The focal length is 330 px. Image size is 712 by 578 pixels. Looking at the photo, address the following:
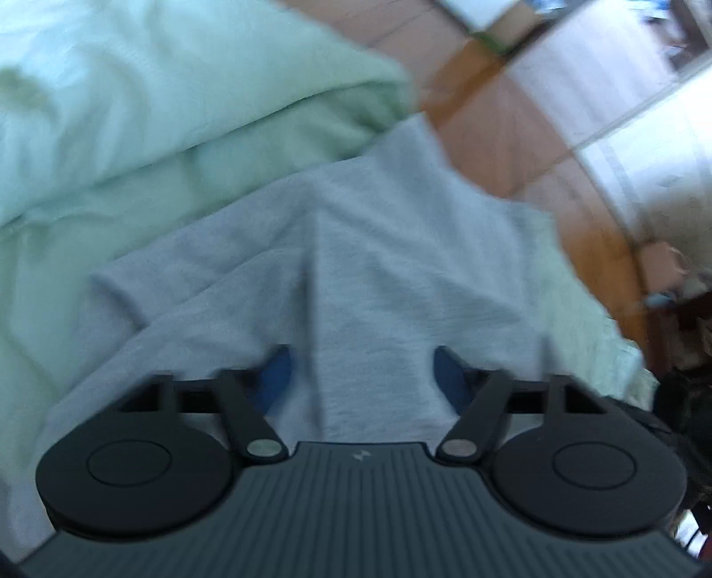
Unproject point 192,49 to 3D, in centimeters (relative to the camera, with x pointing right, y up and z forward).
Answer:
(-9.4, 13.1, 13.3)

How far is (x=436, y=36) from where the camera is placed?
1.900 feet

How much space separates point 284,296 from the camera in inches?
5.94

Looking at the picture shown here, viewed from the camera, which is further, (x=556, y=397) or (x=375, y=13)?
(x=375, y=13)

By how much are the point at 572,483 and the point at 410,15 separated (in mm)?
830

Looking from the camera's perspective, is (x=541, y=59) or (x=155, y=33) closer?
(x=155, y=33)

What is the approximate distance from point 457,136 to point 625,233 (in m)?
1.10

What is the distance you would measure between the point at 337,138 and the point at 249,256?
0.11 meters

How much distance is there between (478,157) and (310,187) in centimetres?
34.1

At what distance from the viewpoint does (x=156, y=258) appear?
0.408ft

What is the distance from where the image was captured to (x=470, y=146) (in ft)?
1.39

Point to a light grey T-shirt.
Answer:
[401, 249]

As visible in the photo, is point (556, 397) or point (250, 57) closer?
point (556, 397)

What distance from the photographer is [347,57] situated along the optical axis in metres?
0.22

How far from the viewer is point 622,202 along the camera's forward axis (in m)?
1.13

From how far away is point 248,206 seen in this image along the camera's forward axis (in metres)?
0.16

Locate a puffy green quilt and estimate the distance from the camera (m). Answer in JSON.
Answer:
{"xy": [156, 111], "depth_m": 0.123}

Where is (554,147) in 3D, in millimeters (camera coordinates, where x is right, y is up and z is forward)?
(517, 362, 725)

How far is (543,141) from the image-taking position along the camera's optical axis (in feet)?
2.21
